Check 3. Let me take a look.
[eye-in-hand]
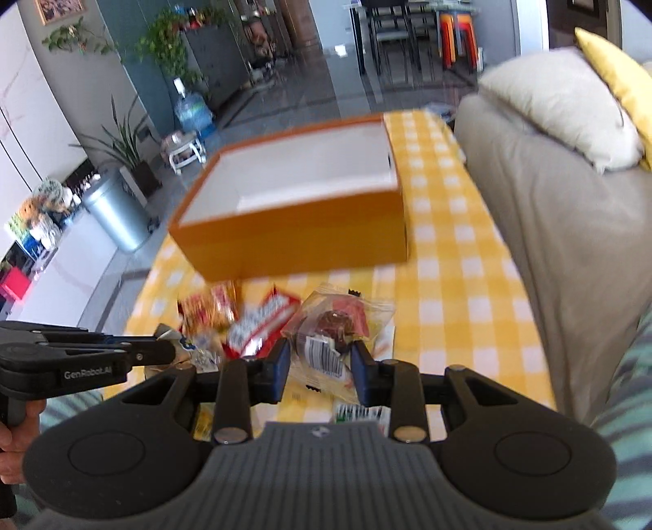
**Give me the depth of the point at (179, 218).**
Around 38.5cm.

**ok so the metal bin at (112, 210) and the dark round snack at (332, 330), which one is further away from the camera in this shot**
The metal bin.

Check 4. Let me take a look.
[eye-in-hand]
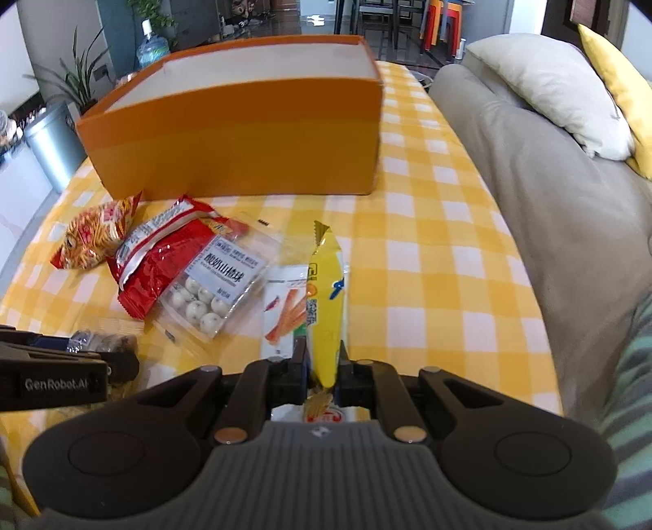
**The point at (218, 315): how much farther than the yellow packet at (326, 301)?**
Around 8.5cm.

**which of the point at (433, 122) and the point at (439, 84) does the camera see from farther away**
The point at (439, 84).

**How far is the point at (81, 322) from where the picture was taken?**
Around 20.3cm.

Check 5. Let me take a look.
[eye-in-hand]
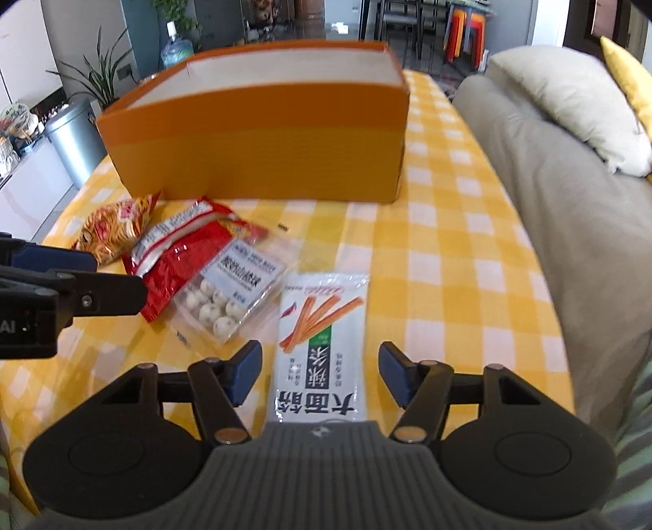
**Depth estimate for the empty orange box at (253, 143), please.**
Around 23.4cm.

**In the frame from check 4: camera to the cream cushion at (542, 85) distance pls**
Around 39.6cm.

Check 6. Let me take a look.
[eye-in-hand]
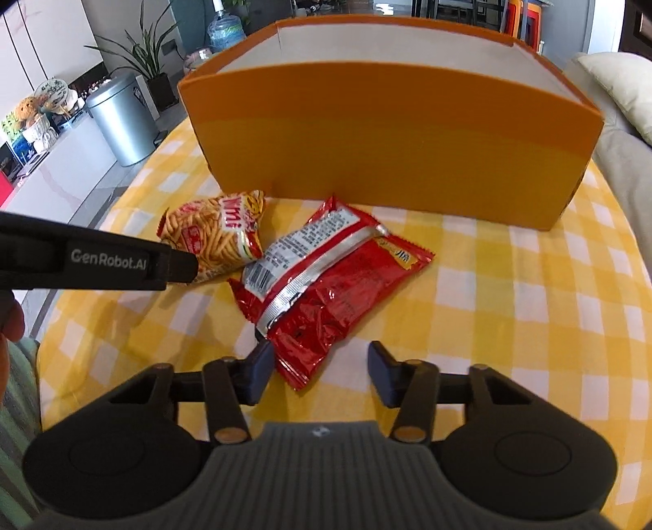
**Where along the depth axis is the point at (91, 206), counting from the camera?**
Around 101.1cm.

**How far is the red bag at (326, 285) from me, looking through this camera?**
Around 16.9cm.

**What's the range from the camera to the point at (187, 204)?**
Around 20.3cm.

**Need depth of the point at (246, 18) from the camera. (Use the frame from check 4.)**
Around 328.3cm.

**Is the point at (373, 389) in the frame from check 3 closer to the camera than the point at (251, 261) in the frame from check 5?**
Yep.

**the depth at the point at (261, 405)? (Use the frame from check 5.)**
Around 17.0cm.

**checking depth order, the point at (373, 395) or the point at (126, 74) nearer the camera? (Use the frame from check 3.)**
The point at (373, 395).

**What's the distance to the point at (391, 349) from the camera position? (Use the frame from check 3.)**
Around 29.6cm.

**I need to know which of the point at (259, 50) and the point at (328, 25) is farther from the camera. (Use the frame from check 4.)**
The point at (328, 25).

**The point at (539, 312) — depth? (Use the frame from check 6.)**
Around 16.5cm.

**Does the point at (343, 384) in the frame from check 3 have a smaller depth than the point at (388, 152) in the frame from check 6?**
Yep.

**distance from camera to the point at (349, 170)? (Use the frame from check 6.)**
Around 20.9cm.

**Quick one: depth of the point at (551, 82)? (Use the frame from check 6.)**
Around 16.8cm.

